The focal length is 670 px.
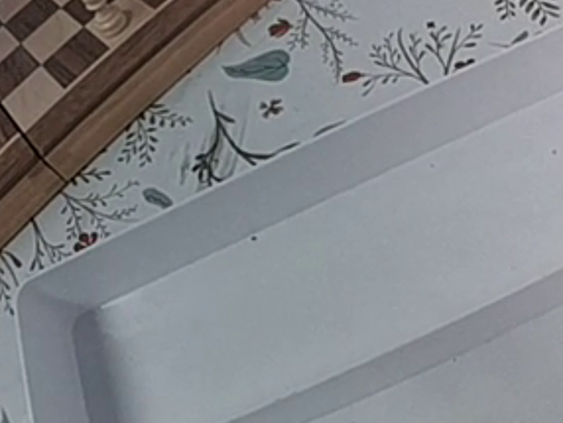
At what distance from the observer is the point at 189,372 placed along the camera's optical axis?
243 millimetres

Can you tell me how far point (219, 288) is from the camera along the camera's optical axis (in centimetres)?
25.5

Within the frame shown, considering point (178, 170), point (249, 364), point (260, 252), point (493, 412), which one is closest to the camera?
point (493, 412)

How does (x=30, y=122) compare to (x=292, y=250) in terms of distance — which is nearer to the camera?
(x=292, y=250)

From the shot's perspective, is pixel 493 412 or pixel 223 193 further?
pixel 223 193

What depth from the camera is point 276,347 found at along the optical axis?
236 millimetres

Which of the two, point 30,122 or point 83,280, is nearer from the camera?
point 83,280

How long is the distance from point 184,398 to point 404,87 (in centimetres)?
15.5

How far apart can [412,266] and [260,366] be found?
0.065m

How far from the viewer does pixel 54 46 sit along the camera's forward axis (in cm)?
33.0

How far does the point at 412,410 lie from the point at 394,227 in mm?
69

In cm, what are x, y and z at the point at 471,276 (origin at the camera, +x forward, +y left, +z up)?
(22.6, -6.6, -2.2)

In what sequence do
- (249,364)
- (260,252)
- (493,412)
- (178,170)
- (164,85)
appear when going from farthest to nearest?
(164,85) > (178,170) > (260,252) > (249,364) > (493,412)

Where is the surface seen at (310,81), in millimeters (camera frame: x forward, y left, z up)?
(295, -13, 58)

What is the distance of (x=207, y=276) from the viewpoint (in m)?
0.259

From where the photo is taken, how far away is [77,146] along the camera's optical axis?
0.304 m

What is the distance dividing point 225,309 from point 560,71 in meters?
0.158

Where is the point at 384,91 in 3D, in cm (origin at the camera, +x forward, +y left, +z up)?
(28.0, -4.4, 5.1)

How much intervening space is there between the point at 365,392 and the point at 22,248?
0.180 meters

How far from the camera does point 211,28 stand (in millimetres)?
316

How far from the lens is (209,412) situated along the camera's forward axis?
0.233 metres

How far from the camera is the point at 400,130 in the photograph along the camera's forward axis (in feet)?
0.791
